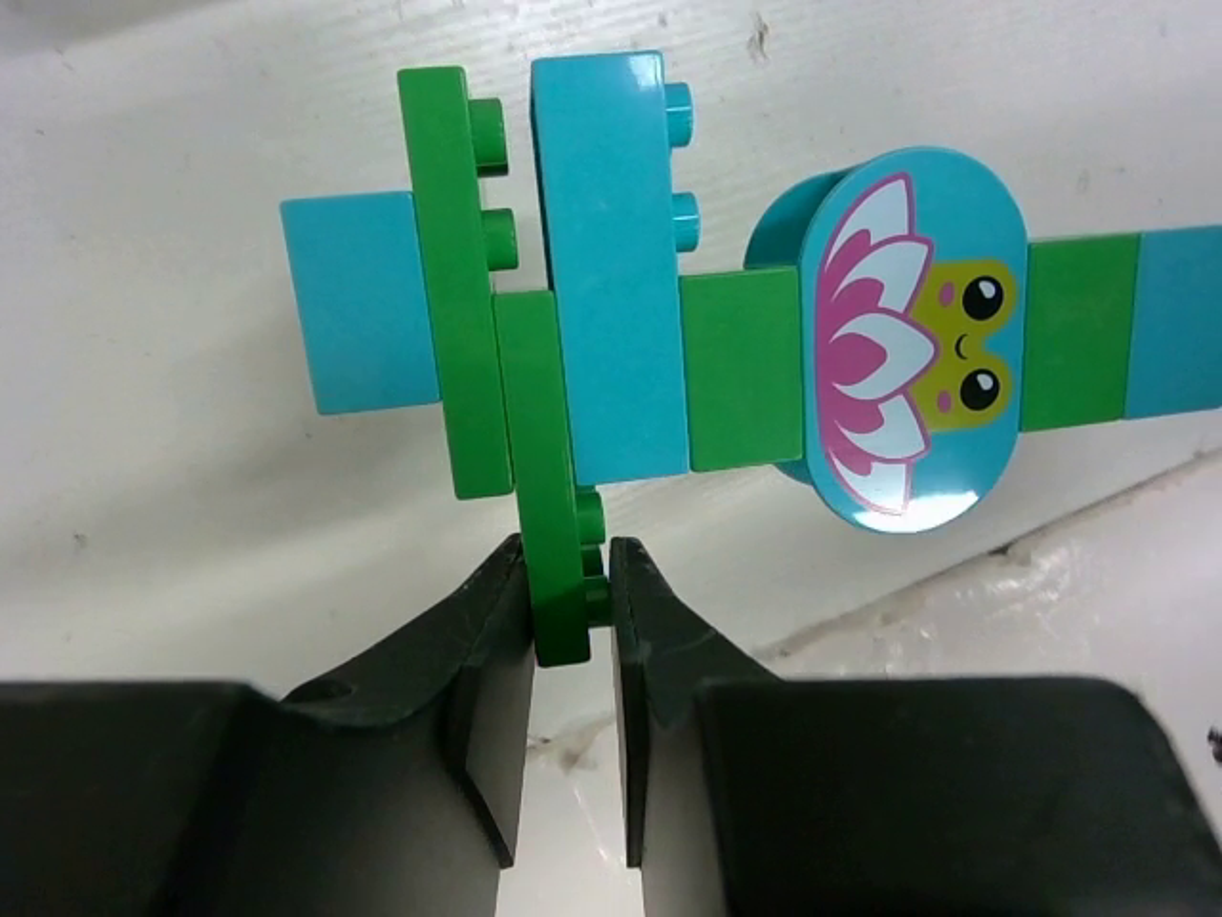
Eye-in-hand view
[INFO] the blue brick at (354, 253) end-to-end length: 0.031m
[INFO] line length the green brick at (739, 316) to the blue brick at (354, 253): 0.059m
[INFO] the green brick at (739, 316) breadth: 0.019m
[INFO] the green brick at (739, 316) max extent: 0.031m
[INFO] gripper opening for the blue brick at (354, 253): 0.019m
